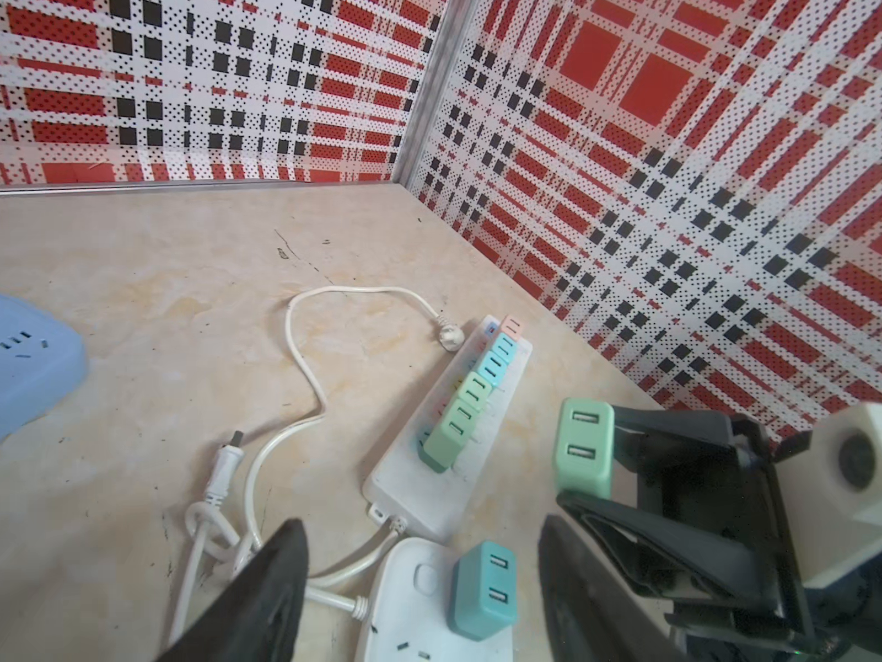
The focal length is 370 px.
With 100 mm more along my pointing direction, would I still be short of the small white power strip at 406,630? No.
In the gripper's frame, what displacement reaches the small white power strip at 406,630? Move the gripper 0.9 cm left, 17.4 cm down and 6.7 cm forward.
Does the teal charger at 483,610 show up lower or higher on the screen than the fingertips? In the camera image, the teal charger at 483,610 appears lower than the fingertips.
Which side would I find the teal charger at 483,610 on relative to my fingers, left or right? right
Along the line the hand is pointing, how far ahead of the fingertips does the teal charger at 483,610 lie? Roughly 6.2 cm ahead of the tips.
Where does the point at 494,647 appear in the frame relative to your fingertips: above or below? In the frame, the point at 494,647 is below the fingertips.
